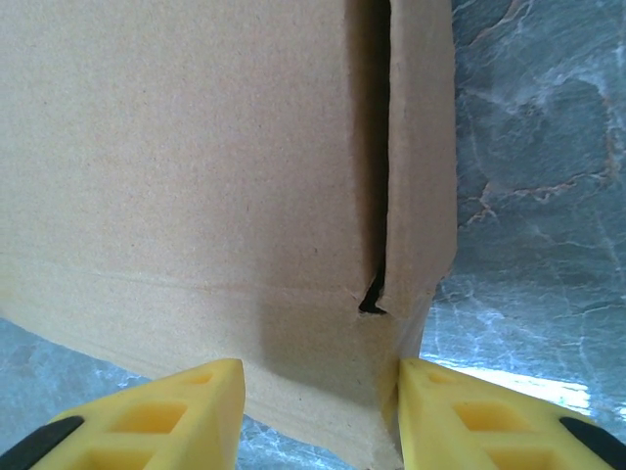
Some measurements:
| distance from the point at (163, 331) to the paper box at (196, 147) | 0.068m |
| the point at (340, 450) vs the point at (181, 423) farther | the point at (340, 450) |
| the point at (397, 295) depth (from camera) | 0.079m |
